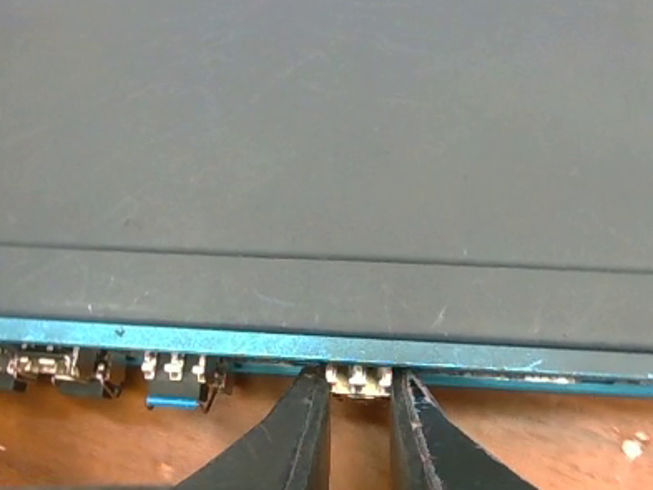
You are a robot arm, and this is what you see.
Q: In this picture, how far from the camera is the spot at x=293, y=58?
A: Around 14.9 cm.
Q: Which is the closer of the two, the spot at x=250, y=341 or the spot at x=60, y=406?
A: the spot at x=250, y=341
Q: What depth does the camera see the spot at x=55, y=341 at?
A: The depth is 13.7 cm.
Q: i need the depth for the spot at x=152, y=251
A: Around 13.9 cm.
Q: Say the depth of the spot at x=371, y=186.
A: 13.6 cm, roughly.
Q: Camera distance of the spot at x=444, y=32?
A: Looks like 14.6 cm.
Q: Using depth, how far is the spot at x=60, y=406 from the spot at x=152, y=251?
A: roughly 6.6 cm
